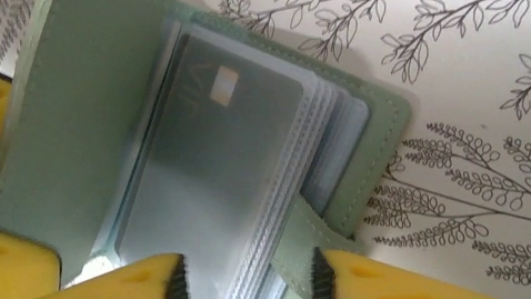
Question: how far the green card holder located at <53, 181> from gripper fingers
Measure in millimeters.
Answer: 67 millimeters

